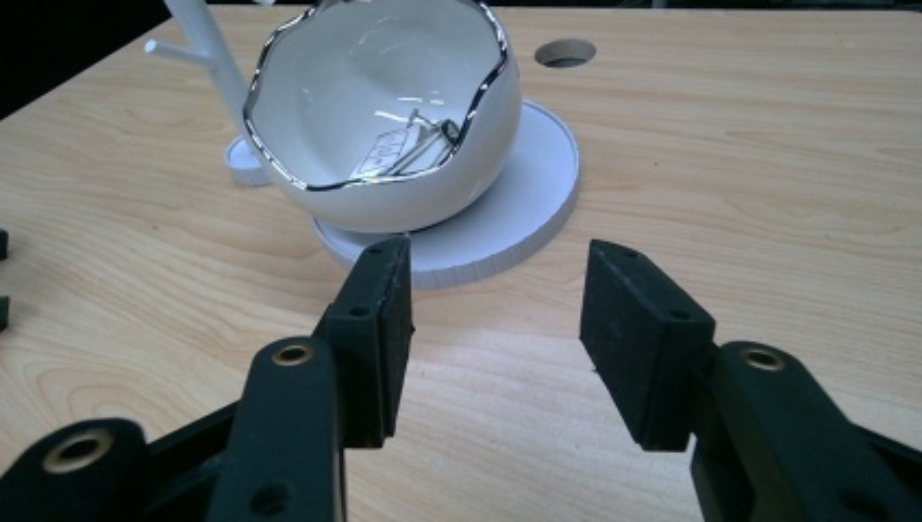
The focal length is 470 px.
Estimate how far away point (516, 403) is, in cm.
20.2
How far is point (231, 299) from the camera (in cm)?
26.9
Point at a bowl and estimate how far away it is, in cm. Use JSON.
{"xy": [381, 107], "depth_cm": 28.6}
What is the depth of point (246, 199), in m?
0.330
